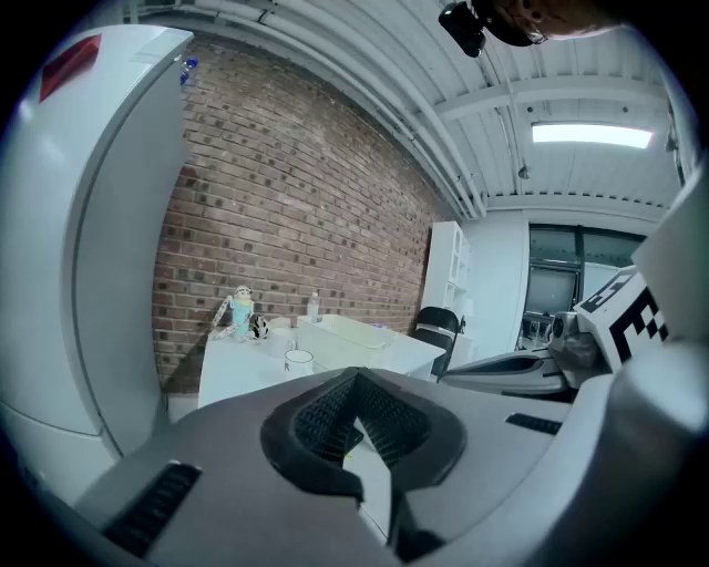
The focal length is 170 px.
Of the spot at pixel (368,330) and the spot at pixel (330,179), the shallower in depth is the spot at pixel (368,330).
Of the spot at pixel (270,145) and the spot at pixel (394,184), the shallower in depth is the spot at pixel (270,145).
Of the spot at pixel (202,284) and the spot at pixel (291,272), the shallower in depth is the spot at pixel (202,284).
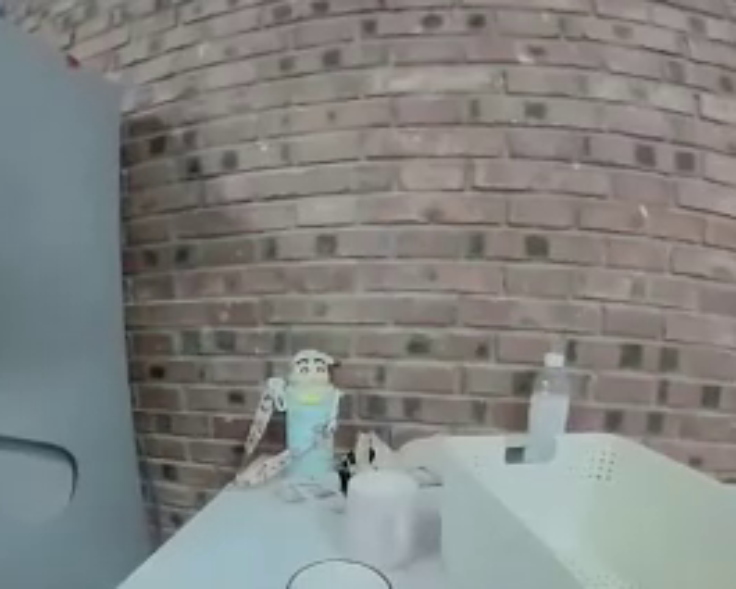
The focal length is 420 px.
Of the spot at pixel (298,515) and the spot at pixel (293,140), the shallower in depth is the spot at pixel (298,515).
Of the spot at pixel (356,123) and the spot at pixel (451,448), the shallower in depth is the spot at pixel (451,448).
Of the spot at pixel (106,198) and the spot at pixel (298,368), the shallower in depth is the spot at pixel (298,368).
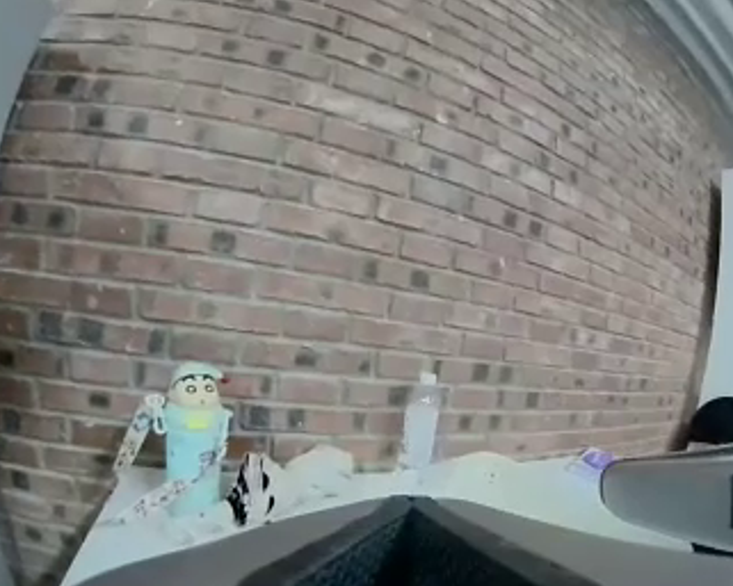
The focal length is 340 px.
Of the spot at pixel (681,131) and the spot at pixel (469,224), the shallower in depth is the spot at pixel (469,224).
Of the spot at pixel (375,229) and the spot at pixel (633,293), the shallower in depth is the spot at pixel (375,229).
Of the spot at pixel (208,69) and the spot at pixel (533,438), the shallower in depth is the spot at pixel (208,69).
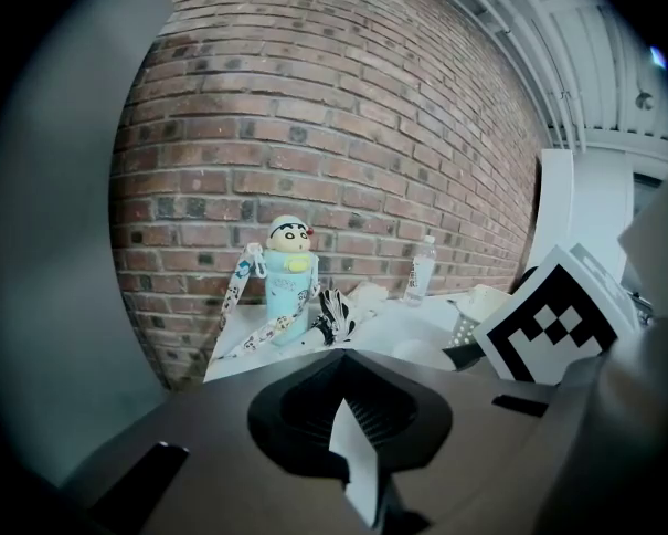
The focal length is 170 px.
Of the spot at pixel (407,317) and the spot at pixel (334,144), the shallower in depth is the spot at pixel (334,144).
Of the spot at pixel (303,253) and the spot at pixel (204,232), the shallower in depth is the spot at pixel (303,253).
